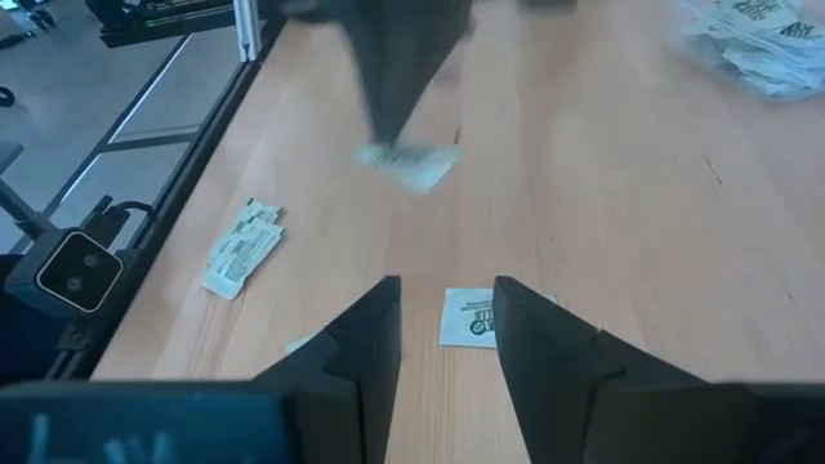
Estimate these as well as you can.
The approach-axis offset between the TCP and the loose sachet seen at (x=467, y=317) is 11 centimetres.
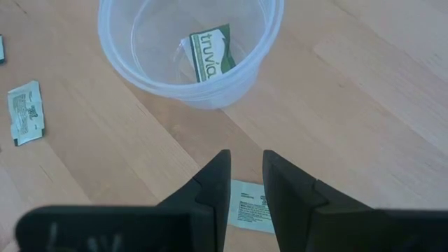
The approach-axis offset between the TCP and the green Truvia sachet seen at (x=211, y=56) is 12 centimetres.
